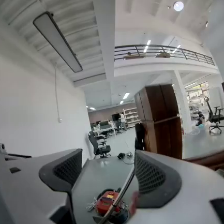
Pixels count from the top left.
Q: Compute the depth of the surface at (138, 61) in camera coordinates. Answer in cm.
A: 221
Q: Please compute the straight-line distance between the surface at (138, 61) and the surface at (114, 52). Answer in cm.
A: 132
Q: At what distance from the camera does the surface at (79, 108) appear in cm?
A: 257
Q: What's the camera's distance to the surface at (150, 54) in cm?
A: 256
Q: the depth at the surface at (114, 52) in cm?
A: 130
